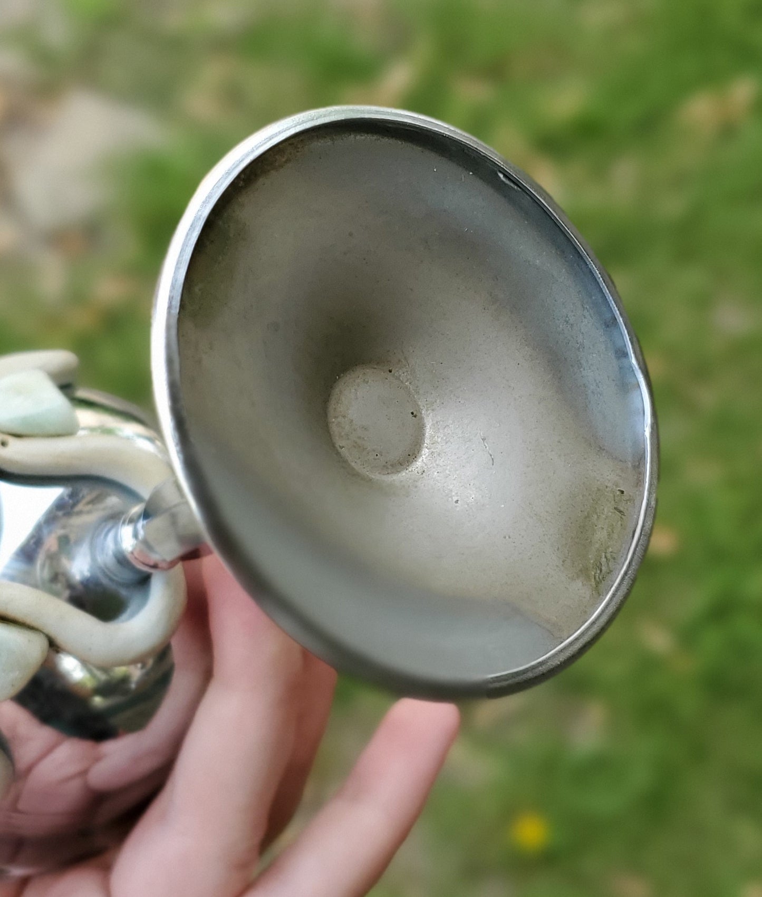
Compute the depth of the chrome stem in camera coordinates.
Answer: ~18.1 cm
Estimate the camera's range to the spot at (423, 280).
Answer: ~18.7 cm
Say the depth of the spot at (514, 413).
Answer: ~18.8 cm
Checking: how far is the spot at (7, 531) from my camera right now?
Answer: ~19.2 cm
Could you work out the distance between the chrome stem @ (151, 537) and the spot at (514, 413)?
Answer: ~5.1 cm
